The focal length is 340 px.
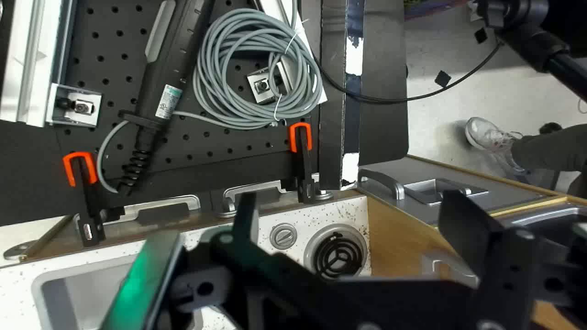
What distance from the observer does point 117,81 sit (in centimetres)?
38.3

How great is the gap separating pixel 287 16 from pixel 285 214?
35.1 centimetres

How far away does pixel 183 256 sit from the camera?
0.353 feet

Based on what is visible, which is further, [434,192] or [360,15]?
[434,192]

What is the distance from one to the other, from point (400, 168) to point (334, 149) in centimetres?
39.2

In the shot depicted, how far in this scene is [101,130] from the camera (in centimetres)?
38.7

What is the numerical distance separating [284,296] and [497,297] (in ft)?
0.164

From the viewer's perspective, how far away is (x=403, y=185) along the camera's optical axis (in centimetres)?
66.5

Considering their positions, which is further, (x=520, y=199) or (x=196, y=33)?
(x=520, y=199)

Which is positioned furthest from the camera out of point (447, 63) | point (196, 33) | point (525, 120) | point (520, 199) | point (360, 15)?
point (525, 120)

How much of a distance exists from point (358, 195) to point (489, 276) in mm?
570

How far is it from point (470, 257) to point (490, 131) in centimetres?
123.8

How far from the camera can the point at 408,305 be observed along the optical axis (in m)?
0.086

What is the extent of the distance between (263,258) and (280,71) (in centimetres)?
32.3

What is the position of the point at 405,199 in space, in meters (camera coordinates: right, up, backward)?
(0.209, -0.064, -0.623)

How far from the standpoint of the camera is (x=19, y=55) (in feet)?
1.090

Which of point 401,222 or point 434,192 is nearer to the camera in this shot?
point 401,222

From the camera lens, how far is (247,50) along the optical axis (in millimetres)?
400

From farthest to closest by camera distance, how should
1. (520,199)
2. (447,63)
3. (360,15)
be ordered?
(447,63) > (520,199) > (360,15)

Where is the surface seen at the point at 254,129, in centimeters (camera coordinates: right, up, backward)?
(-4.9, 4.5, -42.5)

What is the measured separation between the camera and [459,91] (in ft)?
4.137

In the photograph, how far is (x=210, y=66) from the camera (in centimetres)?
38.2

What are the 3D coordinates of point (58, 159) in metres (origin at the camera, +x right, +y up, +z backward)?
(-0.267, 0.006, -0.383)
